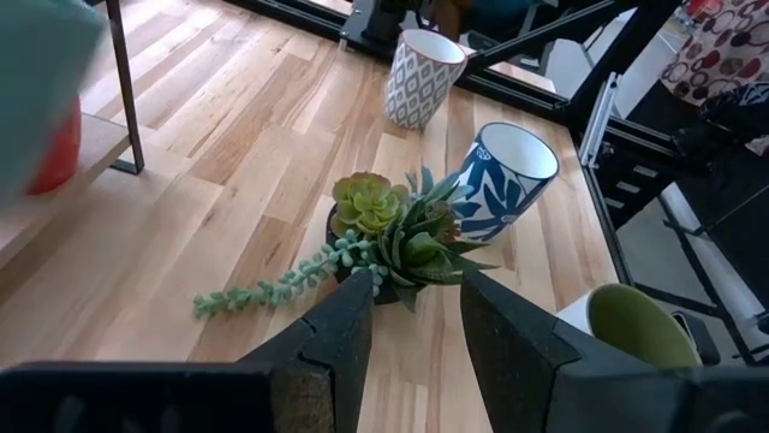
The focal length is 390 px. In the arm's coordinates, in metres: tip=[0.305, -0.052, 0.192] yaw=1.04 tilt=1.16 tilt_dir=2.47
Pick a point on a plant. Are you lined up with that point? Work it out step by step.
Plant: at (373, 202)
Going straight down, the gripper lands: below the picture
Error right in the picture ≈ 0.012 m
Error up in the picture ≈ 0.163 m
Picture right, in the arm's axes = (cos(yaw), sin(yaw)) = (cos(1.04), sin(1.04)) = (0.506, 0.862)
Picture up, in the arm's axes = (-sin(yaw), cos(yaw)) = (-0.862, 0.506)
Move = error right × picture right + error up × picture up = 0.012 × (0.506, 0.862) + 0.163 × (-0.862, 0.506) = (-0.134, 0.093) m
New position = tip + move = (0.305, -0.052) + (-0.134, 0.093) = (0.171, 0.041) m
Length of the move = √((-0.134)² + 0.093²) = 0.163 m
Lined up (within 0.02 m)? 0.163 ≥ 0.02, so no
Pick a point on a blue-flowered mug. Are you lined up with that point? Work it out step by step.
Blue-flowered mug: at (508, 170)
Going straight down, the gripper lands: below the picture
Error right in the picture ≈ 0.128 m
Error up in the picture ≈ 0.212 m
Picture right, in the arm's axes = (cos(yaw), sin(yaw)) = (cos(1.04), sin(1.04)) = (0.506, 0.862)
Picture up, in the arm's axes = (-sin(yaw), cos(yaw)) = (-0.862, 0.506)
Move = error right × picture right + error up × picture up = 0.128 × (0.506, 0.862) + 0.212 × (-0.862, 0.506) = (-0.118, 0.218) m
New position = tip + move = (0.305, -0.052) + (-0.118, 0.218) = (0.187, 0.166) m
Length of the move = √((-0.118)² + 0.218²) = 0.248 m
Lined up (within 0.02 m)? 0.248 ≥ 0.02, so no
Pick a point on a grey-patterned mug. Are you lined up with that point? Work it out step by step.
Grey-patterned mug: at (430, 59)
Going straight down, the gripper lands: below the picture
Error right in the picture ≈ 0.066 m
Error up in the picture ≈ 0.388 m
Picture right, in the arm's axes = (cos(yaw), sin(yaw)) = (cos(1.04), sin(1.04)) = (0.506, 0.862)
Picture up, in the arm's axes = (-sin(yaw), cos(yaw)) = (-0.862, 0.506)
Move = error right × picture right + error up × picture up = 0.066 × (0.506, 0.862) + 0.388 × (-0.862, 0.506) = (-0.301, 0.253) m
New position = tip + move = (0.305, -0.052) + (-0.301, 0.253) = (0.004, 0.201) m
Length of the move = √((-0.301)² + 0.253²) = 0.393 m
Lined up (within 0.02 m)? 0.393 ≥ 0.02, so no
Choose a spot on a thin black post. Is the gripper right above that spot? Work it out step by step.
Thin black post: at (124, 76)
Going straight down, the gripper lands: below the picture
Error right in the picture ≈ -0.188 m
Error up in the picture ≈ 0.216 m
Picture right, in the arm's axes = (cos(yaw), sin(yaw)) = (cos(1.04), sin(1.04)) = (0.506, 0.862)
Picture up, in the arm's axes = (-sin(yaw), cos(yaw)) = (-0.862, 0.506)
Move = error right × picture right + error up × picture up = -0.188 × (0.506, 0.862) + 0.216 × (-0.862, 0.506) = (-0.281, -0.053) m
New position = tip + move = (0.305, -0.052) + (-0.281, -0.053) = (0.024, -0.105) m
Length of the move = √((-0.281)² + (-0.053)²) = 0.286 m
Lined up (within 0.02 m)? 0.286 ≥ 0.02, so no
